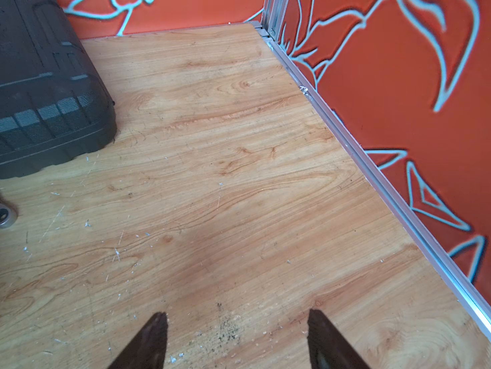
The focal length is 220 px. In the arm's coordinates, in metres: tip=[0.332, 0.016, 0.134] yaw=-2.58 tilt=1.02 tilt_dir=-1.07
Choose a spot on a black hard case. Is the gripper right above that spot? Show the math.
Black hard case: pixel (12, 87)
Going straight down, the gripper lands at: (226, 334)
Gap right in the picture: about -0.206 m
Gap up in the picture: about 0.174 m
Picture right, in the arm's axes = (cos(yaw), sin(yaw)) = (cos(-2.58), sin(-2.58)) = (-0.846, -0.533)
Picture up, in the arm's axes = (-sin(yaw), cos(yaw)) = (0.533, -0.846)
Move = gap right * picture right + gap up * picture up = -0.206 * (-0.846, -0.533) + 0.174 * (0.533, -0.846) = (0.267, -0.037) m
New position = tip + move = (0.332, 0.016) + (0.267, -0.037) = (0.599, -0.021) m
Length of the move = sqrt(0.267^2 + (-0.037)^2) = 0.270 m
Lined up (within 0.02 m)? 0.270 >= 0.02, so no
